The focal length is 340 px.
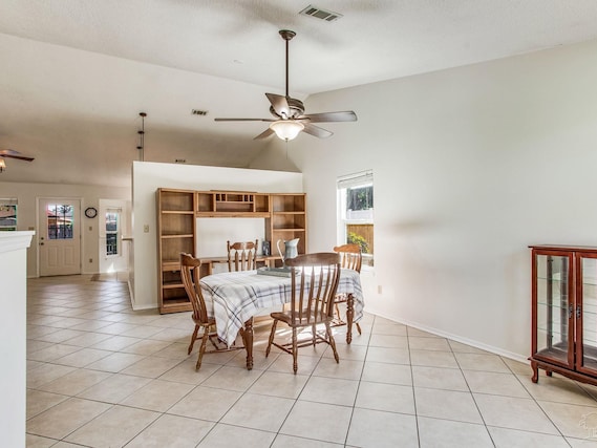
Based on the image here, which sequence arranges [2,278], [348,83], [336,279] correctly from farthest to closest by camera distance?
[348,83]
[336,279]
[2,278]

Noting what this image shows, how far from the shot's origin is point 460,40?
2.69 metres

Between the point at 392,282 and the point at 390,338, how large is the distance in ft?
2.73

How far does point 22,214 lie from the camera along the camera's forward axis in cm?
792

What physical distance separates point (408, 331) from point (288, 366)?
5.28 ft

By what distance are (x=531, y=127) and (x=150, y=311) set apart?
5025mm

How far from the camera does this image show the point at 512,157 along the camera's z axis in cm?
297

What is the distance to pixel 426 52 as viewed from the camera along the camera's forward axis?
9.82ft

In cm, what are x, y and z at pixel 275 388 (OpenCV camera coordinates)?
(-17, 125, 257)

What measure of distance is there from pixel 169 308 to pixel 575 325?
14.7ft

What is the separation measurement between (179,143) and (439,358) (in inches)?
223

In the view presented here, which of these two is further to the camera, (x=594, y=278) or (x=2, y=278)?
(x=594, y=278)

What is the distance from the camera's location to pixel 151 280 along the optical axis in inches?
200

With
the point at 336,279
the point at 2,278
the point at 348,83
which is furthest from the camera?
the point at 348,83

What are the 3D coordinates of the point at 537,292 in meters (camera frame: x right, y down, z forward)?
(1.87, 0.53, 2.64)

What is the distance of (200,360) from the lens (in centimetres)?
292

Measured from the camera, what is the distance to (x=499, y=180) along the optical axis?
10.1 ft

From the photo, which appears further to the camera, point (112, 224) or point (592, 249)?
point (112, 224)

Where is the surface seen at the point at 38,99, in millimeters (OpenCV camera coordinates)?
(-3573, -1714, 4715)

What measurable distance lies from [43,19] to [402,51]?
2.94m

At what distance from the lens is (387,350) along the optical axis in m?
3.28

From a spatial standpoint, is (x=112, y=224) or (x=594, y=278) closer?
(x=594, y=278)

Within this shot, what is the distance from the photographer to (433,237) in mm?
3695
